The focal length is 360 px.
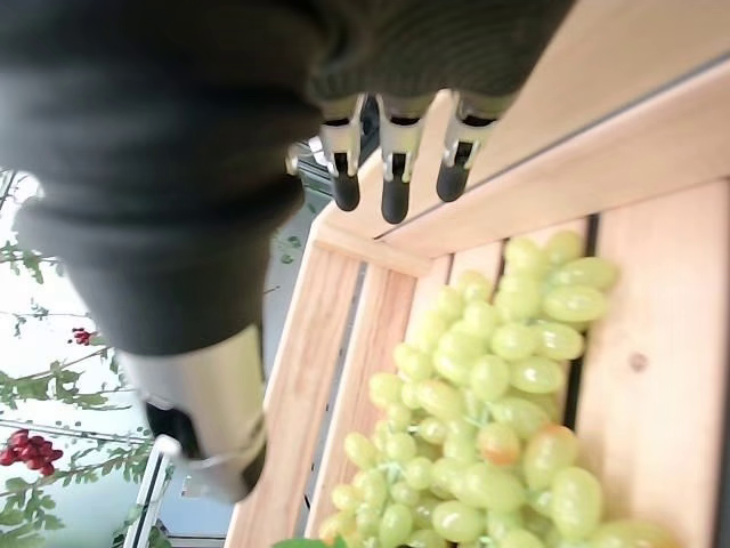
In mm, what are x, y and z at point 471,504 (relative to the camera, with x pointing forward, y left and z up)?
(185, -63, -109)

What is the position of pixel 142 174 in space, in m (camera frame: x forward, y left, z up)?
(0.046, 0.027, 0.015)

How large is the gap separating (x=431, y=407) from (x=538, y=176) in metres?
0.146

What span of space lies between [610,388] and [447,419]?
3.39 inches

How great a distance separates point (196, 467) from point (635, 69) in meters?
0.185

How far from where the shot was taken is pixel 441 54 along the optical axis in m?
0.069

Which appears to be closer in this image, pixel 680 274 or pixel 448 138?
pixel 448 138

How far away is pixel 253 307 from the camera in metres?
0.067

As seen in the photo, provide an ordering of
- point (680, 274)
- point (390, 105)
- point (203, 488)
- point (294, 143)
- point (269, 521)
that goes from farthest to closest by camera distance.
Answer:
point (269, 521) → point (680, 274) → point (390, 105) → point (203, 488) → point (294, 143)

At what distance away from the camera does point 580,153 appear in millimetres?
170

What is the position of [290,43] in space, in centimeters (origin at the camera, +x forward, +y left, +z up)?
(4.8, 0.8, 3.3)

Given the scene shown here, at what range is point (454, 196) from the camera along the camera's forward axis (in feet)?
0.522

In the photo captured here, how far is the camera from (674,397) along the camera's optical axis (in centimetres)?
15.5

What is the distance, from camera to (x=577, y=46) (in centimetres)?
12.7

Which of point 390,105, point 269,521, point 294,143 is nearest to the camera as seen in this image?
point 294,143

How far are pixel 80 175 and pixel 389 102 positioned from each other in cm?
8.9

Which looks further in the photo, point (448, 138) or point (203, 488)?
point (448, 138)

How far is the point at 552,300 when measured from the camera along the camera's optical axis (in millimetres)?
195

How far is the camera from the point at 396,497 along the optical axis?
0.241 meters

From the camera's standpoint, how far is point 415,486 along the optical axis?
9.12 inches

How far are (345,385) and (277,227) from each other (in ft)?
1.064

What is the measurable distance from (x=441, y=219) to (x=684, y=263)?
5.83 inches
